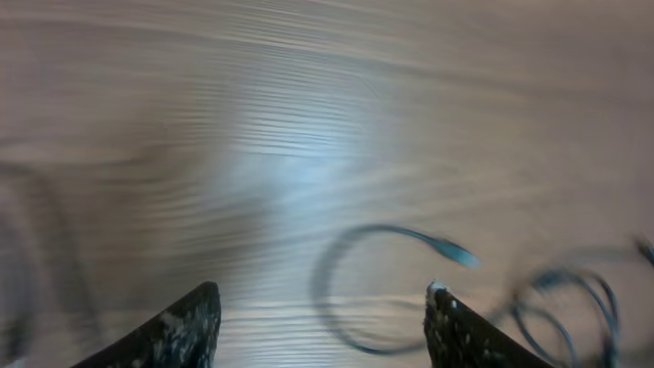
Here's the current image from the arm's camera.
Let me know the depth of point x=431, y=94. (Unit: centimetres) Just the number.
31.7
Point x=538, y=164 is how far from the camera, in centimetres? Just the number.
35.2
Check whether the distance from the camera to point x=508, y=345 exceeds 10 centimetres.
No.
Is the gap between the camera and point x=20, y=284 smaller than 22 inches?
Yes.
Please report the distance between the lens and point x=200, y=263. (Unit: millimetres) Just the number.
262
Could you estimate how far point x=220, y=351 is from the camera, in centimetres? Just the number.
26.7
